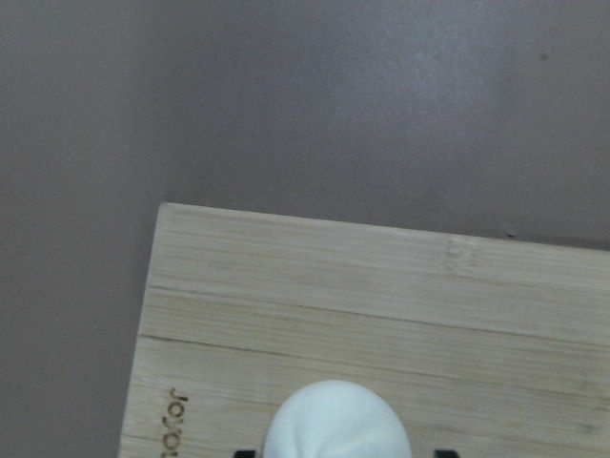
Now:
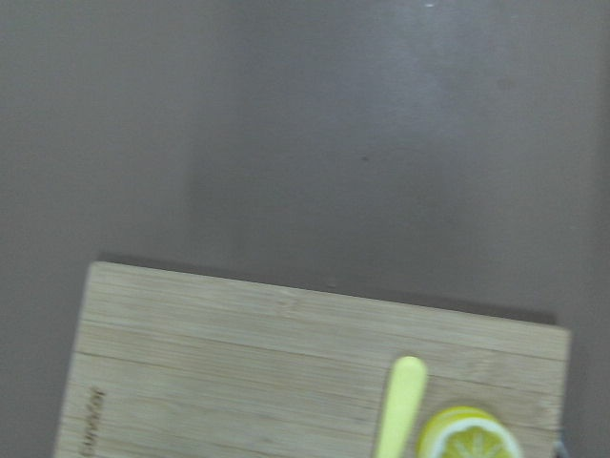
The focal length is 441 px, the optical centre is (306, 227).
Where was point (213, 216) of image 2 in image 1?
[333, 139]
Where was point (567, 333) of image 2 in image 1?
out of view
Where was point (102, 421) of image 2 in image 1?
[186, 441]
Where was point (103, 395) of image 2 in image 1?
[186, 401]
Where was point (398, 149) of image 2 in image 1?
[596, 39]
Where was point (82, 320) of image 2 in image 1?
[151, 288]
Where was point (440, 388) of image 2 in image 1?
out of view
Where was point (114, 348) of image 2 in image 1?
[201, 329]
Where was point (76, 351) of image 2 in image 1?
[144, 335]
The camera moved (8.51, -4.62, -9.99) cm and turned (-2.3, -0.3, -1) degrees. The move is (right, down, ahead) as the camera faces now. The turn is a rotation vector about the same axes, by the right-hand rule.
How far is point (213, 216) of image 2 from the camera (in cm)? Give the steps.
In image 1: (333, 139)
Lens distortion: small
Corrected for the turn = (333, 139) rotated by (2.3, 0.3, 1) degrees = (337, 121)
Disparity in x = 337 - 213 = 124 px
Pixels from centre = 337 - 306 = 31 px
Depth = (focal length * move right - pixels from centre * move ahead) / disparity = (441 * 8.51 - 31 * (-9.99)) / 124 = (3752.91 - (-309.69)) / 124 = 4062.6 / 124 = 32.8 cm
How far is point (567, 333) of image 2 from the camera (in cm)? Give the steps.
In image 1: out of view, so can't triangulate
Depth by eye: about 28.5 cm
